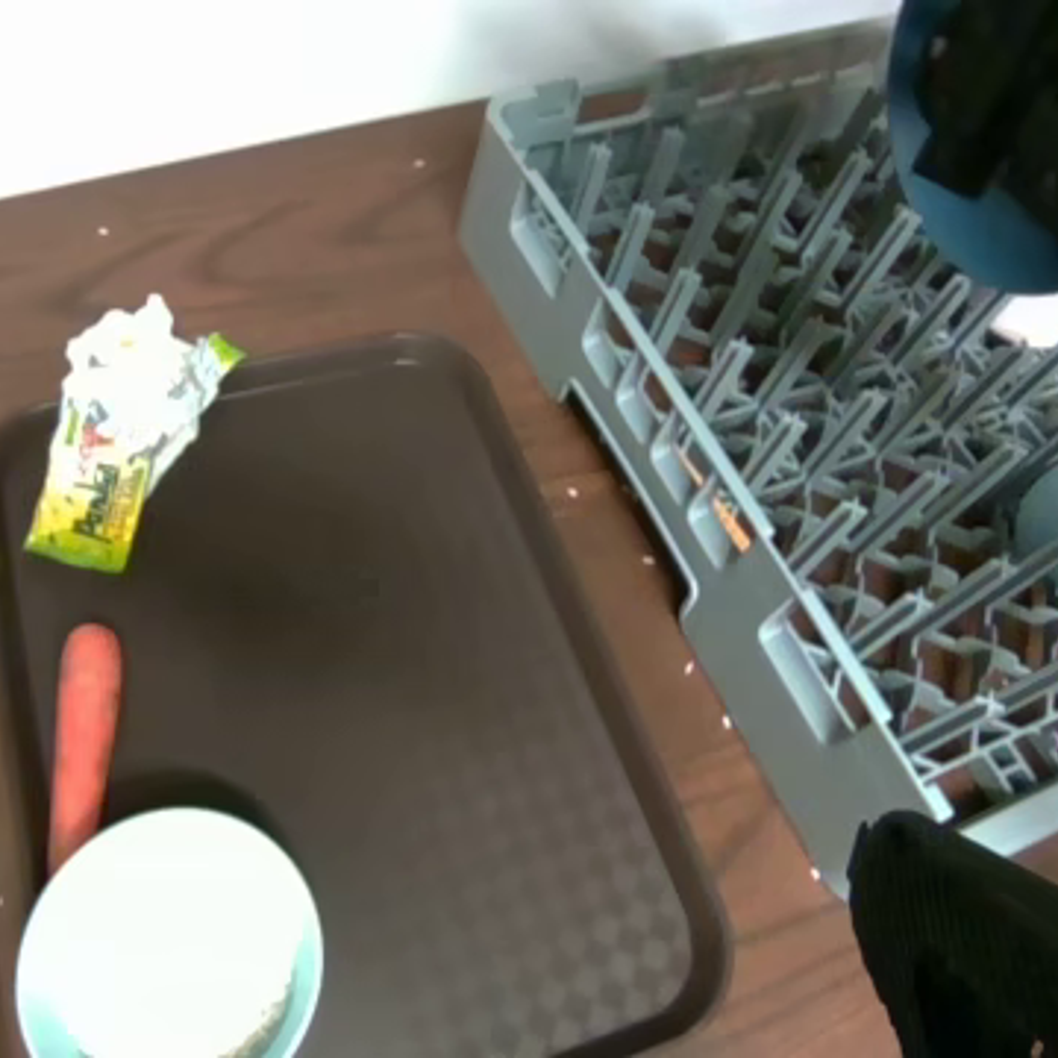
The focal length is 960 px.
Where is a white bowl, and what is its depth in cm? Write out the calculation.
Location: (171, 944)
Edge pixels: (27, 933), (318, 933)
Size in the image = 318 - 27 = 291 px
Actual size: about 11.6 cm
Distance from the camera = focal length * actual size / size in the image = 960 * 11.6 / 291 = 38.3 cm
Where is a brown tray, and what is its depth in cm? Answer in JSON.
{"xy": [374, 695], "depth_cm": 48.9}
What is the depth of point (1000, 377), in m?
0.547
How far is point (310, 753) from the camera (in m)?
0.472
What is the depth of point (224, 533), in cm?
52.7
